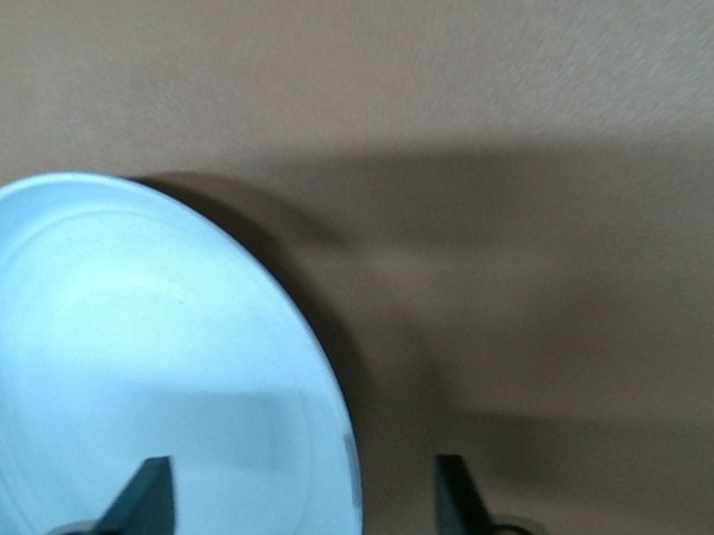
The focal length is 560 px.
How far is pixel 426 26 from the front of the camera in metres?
0.166

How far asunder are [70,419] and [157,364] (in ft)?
0.189

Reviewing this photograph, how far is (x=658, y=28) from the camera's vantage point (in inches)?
5.86

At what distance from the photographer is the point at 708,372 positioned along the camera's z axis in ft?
0.535

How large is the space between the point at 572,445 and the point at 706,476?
0.038 meters

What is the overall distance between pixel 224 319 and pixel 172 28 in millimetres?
103

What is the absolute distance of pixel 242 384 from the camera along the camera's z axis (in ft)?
0.686

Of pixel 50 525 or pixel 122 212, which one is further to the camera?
pixel 50 525

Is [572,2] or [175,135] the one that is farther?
[175,135]

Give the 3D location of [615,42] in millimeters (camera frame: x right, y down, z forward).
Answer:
(69, -60, 152)

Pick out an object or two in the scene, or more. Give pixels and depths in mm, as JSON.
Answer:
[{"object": "blue plate", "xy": [118, 371], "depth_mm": 226}]

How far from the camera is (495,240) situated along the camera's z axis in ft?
0.569

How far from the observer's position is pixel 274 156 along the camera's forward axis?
0.190 m

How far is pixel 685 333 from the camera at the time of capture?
16.3 centimetres

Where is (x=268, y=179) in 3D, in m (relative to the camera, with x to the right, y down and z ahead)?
(-0.031, -0.030, 0.193)

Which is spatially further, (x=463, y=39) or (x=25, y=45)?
(x=25, y=45)

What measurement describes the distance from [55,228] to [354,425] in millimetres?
135

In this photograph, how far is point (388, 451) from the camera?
0.201 meters
